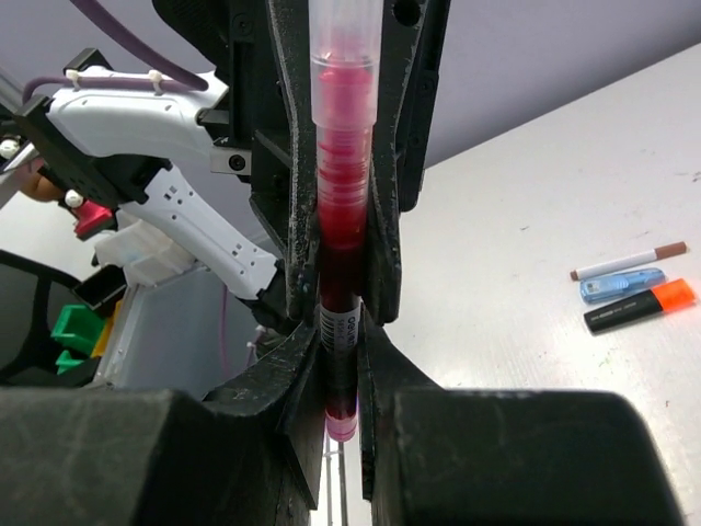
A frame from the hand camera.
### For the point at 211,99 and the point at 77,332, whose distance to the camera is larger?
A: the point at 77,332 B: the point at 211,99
A

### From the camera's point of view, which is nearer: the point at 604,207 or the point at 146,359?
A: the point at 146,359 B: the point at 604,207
B

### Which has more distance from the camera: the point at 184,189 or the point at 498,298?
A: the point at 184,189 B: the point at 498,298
B

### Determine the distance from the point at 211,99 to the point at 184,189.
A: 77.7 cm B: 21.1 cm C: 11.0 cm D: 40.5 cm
B

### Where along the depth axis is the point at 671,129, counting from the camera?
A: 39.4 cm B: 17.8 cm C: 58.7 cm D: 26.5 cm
C

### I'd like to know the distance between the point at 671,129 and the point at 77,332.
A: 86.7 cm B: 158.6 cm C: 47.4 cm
B

